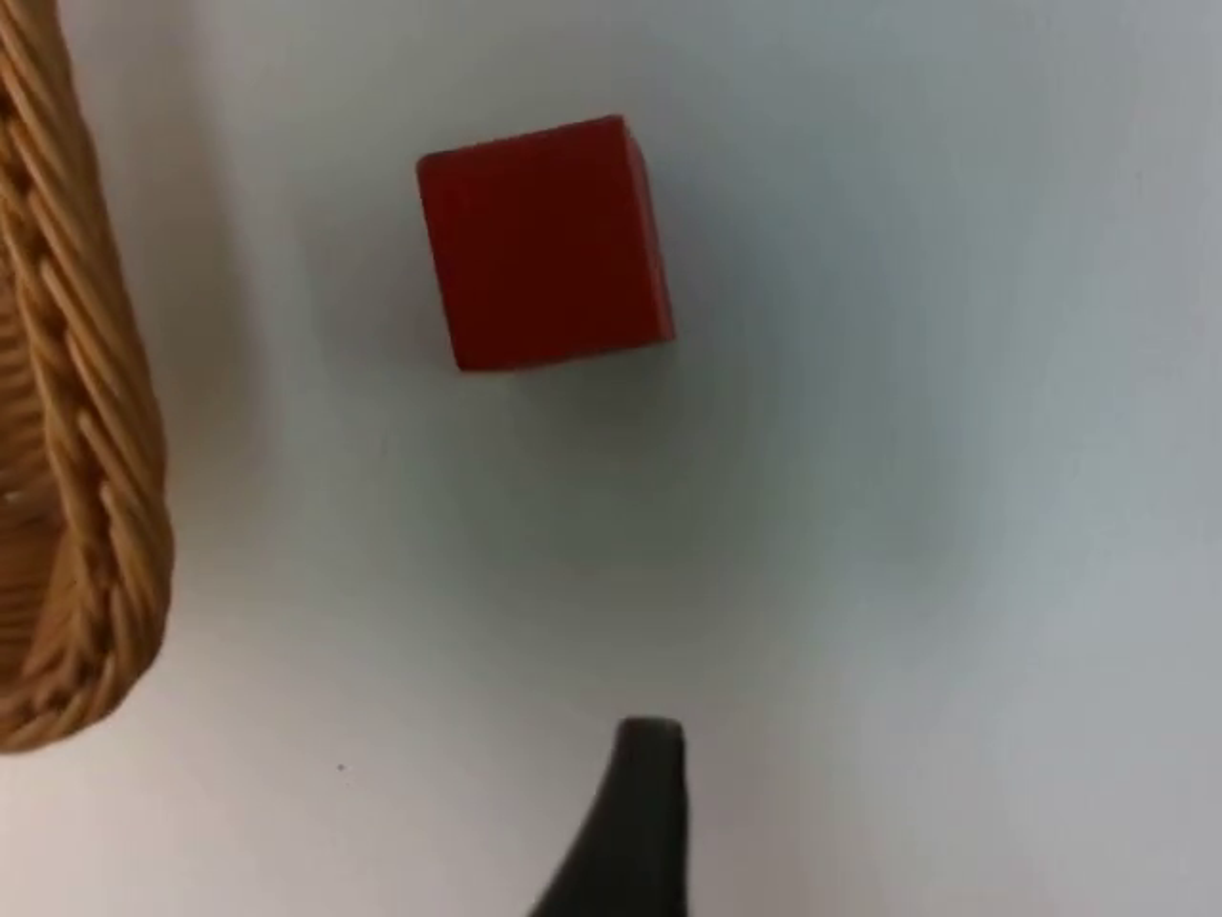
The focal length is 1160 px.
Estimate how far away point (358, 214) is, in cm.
32.3
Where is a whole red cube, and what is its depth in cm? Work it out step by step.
Location: (541, 218)
Endpoints: (524, 136), (568, 357)
Span in pixels = √((568 − 524)² + (357 − 136)²) = 225 px
Physical span ≈ 5.1 cm
Depth = focal length × physical span / span in pixels = 1160 × 5.1 / 225 = 26.3 cm
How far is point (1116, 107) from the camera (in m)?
0.29
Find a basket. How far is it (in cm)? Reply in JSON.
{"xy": [86, 543], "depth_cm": 23.7}
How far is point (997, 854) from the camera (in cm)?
31.4
